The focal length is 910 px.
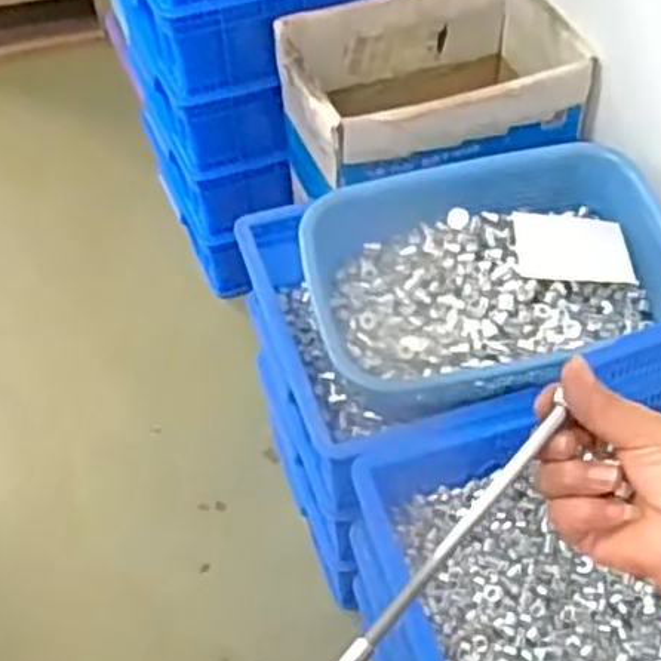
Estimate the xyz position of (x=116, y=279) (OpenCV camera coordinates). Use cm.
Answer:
(-30.4, -7.0, 135.4)

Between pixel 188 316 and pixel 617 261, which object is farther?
pixel 188 316

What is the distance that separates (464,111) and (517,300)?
0.21 m

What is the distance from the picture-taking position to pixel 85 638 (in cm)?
96.7

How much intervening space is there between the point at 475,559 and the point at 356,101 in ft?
2.03

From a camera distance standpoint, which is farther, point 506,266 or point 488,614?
point 506,266

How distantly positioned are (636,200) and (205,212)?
569 mm

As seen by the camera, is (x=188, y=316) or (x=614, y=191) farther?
(x=188, y=316)

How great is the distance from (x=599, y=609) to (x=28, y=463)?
0.73m

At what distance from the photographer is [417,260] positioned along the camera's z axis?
0.91m

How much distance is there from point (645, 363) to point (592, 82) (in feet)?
1.28

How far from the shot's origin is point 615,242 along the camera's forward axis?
92.6 centimetres

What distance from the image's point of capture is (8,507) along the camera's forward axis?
1093 millimetres

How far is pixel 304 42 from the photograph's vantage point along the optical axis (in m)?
1.06

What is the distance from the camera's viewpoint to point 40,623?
0.98m

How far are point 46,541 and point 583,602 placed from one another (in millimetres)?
625

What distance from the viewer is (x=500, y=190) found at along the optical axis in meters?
0.94

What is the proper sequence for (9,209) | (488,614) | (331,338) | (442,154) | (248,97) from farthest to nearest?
(9,209)
(248,97)
(442,154)
(331,338)
(488,614)

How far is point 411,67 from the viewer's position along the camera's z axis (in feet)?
3.67

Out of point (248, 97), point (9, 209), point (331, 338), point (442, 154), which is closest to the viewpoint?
point (331, 338)

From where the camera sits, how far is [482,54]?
1.14 m

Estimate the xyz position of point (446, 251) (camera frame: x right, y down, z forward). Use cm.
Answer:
(11.7, -7.8, 91.1)

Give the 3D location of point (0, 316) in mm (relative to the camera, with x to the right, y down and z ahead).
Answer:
(-446, -16, 1297)
